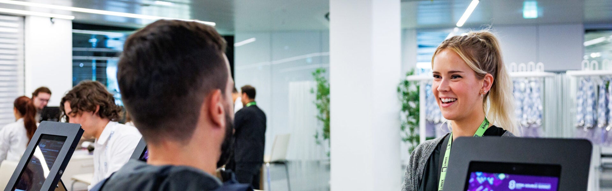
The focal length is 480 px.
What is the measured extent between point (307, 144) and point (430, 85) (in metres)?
4.27

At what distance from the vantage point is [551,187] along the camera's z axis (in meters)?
0.81

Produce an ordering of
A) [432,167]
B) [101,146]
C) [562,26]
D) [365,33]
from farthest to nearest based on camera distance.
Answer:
[562,26] → [365,33] → [101,146] → [432,167]

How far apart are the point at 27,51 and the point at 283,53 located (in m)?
4.64

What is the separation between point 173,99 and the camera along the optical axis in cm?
74

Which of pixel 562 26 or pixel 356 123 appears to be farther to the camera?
pixel 562 26

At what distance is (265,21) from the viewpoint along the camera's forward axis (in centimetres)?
863

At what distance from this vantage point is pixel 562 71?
9.12 m

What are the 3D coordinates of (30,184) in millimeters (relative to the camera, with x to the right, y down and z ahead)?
(-1014, 327, 1781)

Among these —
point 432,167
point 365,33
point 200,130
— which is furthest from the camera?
point 365,33

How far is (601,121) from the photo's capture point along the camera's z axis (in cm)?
522

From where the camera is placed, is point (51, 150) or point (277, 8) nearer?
point (51, 150)

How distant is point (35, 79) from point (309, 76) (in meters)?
4.93

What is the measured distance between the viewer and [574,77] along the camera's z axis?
18.1 feet

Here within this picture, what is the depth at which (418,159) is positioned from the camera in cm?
168

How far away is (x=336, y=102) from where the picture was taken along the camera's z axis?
468 centimetres

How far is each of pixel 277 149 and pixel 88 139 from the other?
256 centimetres

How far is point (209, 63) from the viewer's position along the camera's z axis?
2.48ft

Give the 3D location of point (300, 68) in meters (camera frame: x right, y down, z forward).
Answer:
(-0.11, -0.55, 10.03)

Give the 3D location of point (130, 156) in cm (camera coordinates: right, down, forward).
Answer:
(-85, 30, 233)

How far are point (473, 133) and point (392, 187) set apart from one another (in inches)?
133

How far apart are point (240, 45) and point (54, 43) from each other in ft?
11.8
